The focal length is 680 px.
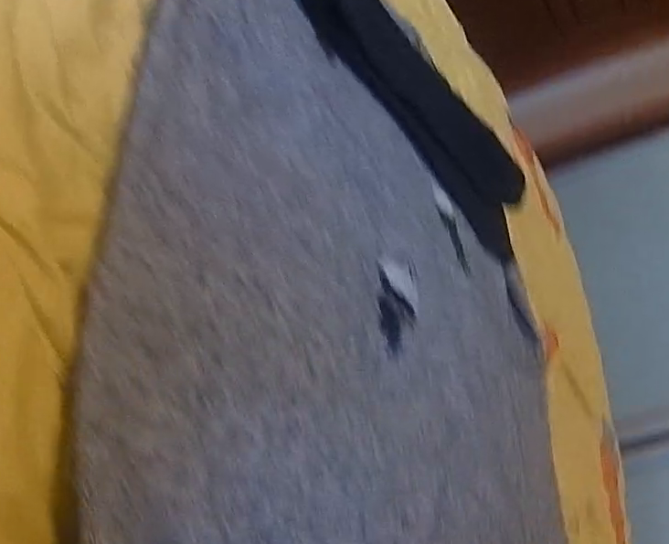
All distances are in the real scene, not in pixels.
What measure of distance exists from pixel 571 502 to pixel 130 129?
44.9cm

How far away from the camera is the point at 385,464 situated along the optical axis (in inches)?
9.53

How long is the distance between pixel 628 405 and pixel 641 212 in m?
0.486

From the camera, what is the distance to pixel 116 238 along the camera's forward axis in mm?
161

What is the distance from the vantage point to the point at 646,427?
1171 mm

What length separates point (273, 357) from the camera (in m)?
0.203

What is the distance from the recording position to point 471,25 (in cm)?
252.8

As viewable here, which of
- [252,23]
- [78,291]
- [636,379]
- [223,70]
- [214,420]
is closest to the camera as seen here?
[78,291]

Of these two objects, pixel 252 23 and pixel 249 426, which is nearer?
pixel 249 426

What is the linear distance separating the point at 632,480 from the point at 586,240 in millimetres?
593

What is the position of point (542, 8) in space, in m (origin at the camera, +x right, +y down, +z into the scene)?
(0.794, -1.052, 2.450)

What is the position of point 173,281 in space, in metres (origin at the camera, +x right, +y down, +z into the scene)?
(-0.042, 0.002, 0.175)

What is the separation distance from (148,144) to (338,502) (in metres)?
0.122

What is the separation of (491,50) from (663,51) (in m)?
0.734

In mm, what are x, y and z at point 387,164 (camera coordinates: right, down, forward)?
(28, -58, 365)

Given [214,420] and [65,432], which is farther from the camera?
[214,420]

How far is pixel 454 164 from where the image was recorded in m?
0.489

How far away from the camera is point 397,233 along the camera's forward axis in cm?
33.6

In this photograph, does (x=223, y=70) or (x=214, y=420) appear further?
(x=223, y=70)

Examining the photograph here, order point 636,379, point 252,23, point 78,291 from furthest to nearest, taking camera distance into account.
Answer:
point 636,379 > point 252,23 > point 78,291

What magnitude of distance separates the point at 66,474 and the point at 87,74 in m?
0.105

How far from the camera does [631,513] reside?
1.100m

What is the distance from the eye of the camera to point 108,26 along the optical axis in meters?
0.186
